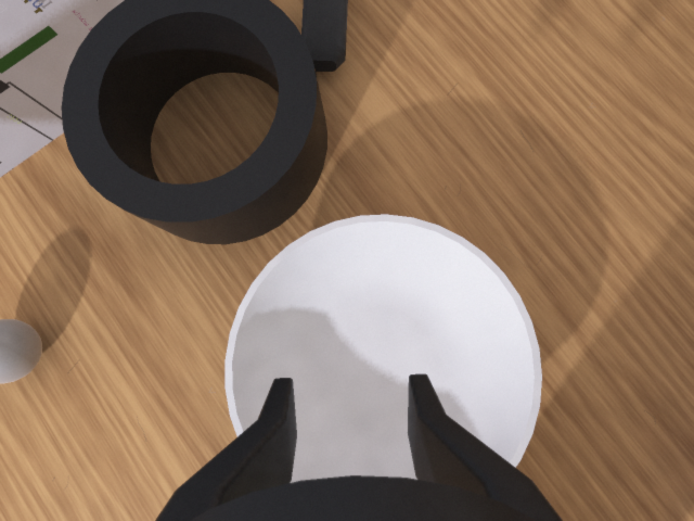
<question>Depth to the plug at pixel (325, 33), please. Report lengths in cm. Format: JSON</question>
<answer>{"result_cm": 23.5}</answer>
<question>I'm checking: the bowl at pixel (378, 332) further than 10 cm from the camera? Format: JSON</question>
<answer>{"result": true}</answer>
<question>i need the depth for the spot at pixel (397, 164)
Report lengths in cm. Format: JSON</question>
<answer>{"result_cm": 24.0}</answer>
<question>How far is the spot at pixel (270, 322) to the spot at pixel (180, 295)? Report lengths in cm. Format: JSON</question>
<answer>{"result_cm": 5.3}</answer>
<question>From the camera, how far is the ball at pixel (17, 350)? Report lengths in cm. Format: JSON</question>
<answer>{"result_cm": 21.2}</answer>
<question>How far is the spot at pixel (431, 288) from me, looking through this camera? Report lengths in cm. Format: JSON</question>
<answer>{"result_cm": 22.1}</answer>
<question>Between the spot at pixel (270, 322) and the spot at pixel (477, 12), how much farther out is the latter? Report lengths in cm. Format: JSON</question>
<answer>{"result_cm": 3.6}</answer>
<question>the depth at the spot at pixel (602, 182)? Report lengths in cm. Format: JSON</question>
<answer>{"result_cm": 23.3}</answer>
